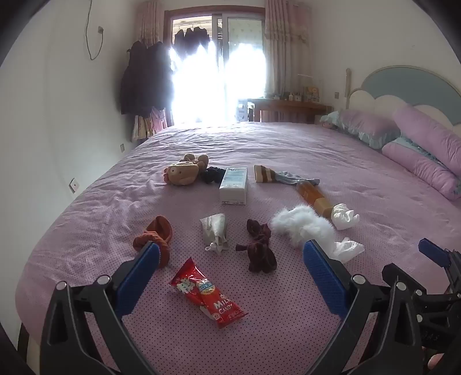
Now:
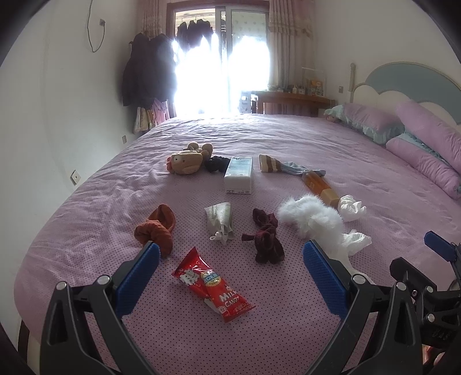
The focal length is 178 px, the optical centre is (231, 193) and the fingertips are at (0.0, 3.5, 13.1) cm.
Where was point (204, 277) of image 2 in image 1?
[199, 286]
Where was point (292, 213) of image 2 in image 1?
[284, 224]
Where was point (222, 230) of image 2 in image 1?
[216, 241]
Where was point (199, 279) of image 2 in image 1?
[195, 288]
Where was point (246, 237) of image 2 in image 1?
[240, 247]
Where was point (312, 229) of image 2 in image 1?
[304, 239]
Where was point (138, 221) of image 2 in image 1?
[136, 232]
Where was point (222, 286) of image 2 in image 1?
[217, 294]
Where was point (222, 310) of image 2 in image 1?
[216, 317]
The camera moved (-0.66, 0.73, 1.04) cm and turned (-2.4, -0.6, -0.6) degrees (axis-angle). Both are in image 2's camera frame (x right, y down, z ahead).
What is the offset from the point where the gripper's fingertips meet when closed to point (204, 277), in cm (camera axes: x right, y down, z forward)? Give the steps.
Same point in image 1: (199, 286)
Lens distortion: too large to triangulate
Depth ≈ 17.8 cm
Right of the camera ≈ -2.9 cm
Down from the camera ≈ 9.3 cm
From the fingertips = (right, down, depth) - fingertips = (-2.9, 9.3, 17.8) - (0.0, 3.5, 13.1) = (-2.9, 5.8, 4.7) cm
Would closing now pinch that exact spot? no
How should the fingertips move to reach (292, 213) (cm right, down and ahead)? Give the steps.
Same point in image 1: (284, 224)
Lens distortion: small
Corrected for the turn = (284, 224) rotated by (2.4, 0.6, 0.6) degrees = (285, 217)
Disparity in x = 285 - 292 = -7 px, too small to triangulate
Depth ≈ 27.0 cm
Right of the camera ≈ 9.6 cm
Down from the camera ≈ 3.3 cm
From the fingertips = (right, down, depth) - fingertips = (9.6, 3.3, 27.0) - (0.0, 3.5, 13.1) = (9.6, -0.2, 13.9) cm
Would closing now pinch that exact spot? no
